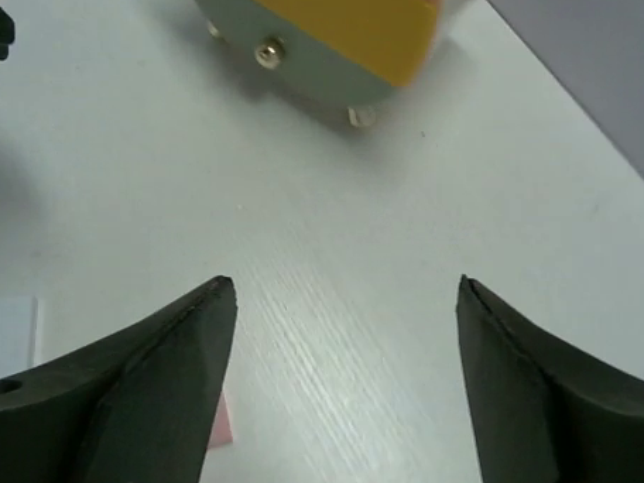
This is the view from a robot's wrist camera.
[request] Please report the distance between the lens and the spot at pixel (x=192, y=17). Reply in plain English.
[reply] The picture puts the spot at pixel (x=192, y=17) at a depth of 528 mm.
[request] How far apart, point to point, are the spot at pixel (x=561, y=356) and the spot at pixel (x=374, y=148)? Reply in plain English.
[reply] The Euclidean distance from the spot at pixel (x=561, y=356) to the spot at pixel (x=374, y=148) measures 415 mm.
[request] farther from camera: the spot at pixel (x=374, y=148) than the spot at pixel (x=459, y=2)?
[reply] yep
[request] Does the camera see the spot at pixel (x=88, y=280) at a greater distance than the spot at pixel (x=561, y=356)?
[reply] yep
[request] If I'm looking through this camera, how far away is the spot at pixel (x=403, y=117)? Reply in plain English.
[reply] The spot at pixel (x=403, y=117) has a depth from the camera of 507 mm.
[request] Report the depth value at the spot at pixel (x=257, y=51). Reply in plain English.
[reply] Measured from the camera, the spot at pixel (x=257, y=51) is 442 mm away.
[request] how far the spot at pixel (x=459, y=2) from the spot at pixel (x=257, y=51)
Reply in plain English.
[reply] The estimated distance from the spot at pixel (x=257, y=51) to the spot at pixel (x=459, y=2) is 164 mm.
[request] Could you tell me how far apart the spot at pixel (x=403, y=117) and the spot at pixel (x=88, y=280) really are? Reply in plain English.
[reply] The vector from the spot at pixel (x=403, y=117) to the spot at pixel (x=88, y=280) has a length of 298 mm.
